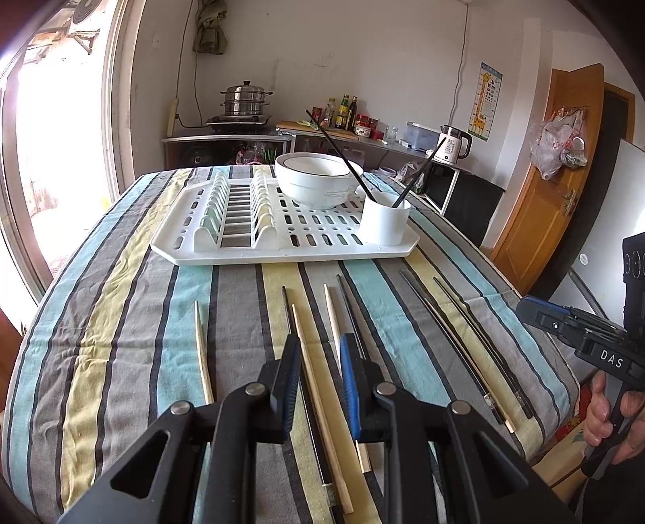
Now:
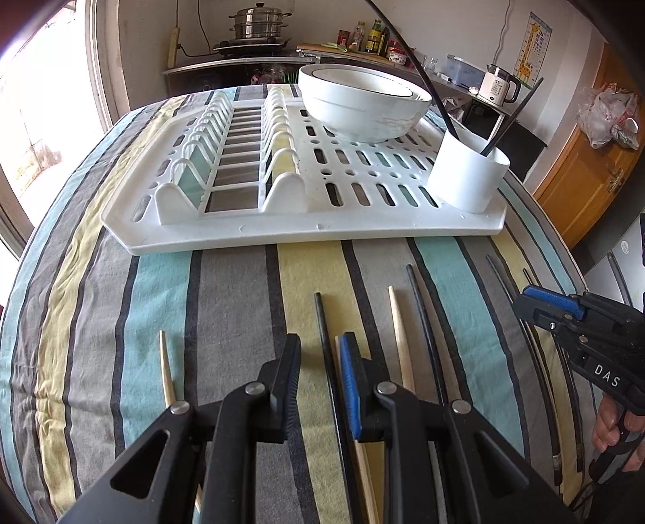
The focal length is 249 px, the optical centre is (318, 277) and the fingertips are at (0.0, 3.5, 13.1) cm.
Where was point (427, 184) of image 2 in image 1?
[357, 232]
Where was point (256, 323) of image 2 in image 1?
[250, 299]
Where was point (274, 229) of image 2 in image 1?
[260, 255]
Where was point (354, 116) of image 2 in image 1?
[310, 193]
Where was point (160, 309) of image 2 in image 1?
[194, 293]
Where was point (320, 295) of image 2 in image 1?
[285, 288]
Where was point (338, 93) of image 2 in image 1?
[300, 178]
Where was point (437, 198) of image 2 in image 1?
[363, 240]
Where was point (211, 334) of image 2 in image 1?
[225, 304]
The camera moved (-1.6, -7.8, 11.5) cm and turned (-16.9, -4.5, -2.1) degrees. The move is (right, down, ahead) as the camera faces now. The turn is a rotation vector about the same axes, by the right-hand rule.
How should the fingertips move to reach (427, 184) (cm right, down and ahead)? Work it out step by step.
Match in image 1: (357, 232)
Lens distortion: too large to triangulate
Depth by eye ≈ 21.7 cm
Right of the camera ≈ 10.8 cm
Down from the camera ≈ -9.2 cm
From the fingertips = (right, down, depth) - fingertips = (10.8, -9.2, 21.7) - (0.0, 3.5, 13.1) = (10.8, -12.7, 8.6) cm
Between the fingers? no
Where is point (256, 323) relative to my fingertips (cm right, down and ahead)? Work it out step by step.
Match in image 1: (250, 299)
Lens distortion: small
With the camera's turn undone = (250, 299) rotated by (16.9, 4.5, 2.1) degrees = (270, 223)
Parallax in y = 223 - 323 = -100 px
Pixels from centre = 223 - 277 = -54 px
Depth = (focal length × move down - pixels from centre × move ahead) / parallax = (249 × (-7.8) - (-54) × 11.5) / (-100) = (-1942.2 - (-621)) / (-100) = -1321.2 / (-100) = 13.2 cm
Right of the camera = (x - centre x) × depth / focal length = (256 - 318) × 13.2 / 249 = -3.3 cm
Down from the camera = (y - centre y) × depth / focal length = (323 - 277) × 13.2 / 249 = 2.4 cm
From the fingertips = (right, down, depth) - fingertips = (-3.3, 2.4, 13.2) - (0.0, 3.5, 13.1) = (-3.3, -1.1, 0.1) cm
Between the fingers? maybe
